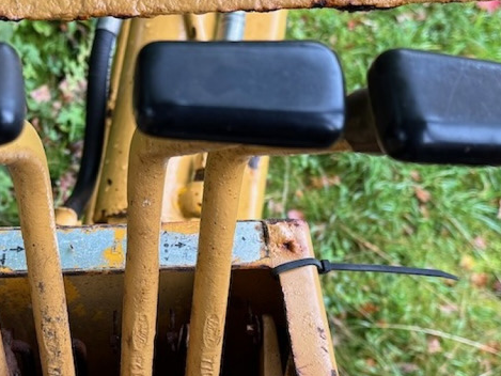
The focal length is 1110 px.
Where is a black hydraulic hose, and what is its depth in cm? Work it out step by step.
Position in the image: (95, 112)
Edge pixels: (80, 216), (109, 16)
Size in the image = √((109 − 80)² + (216 − 16)²) = 202 px
Actual size ≈ 16.7 cm
Depth = focal length × actual size / size in the image = 1110 × 16.7 / 202 = 91.8 cm
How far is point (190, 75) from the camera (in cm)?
42.3
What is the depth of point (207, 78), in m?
0.423
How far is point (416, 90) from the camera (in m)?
0.420
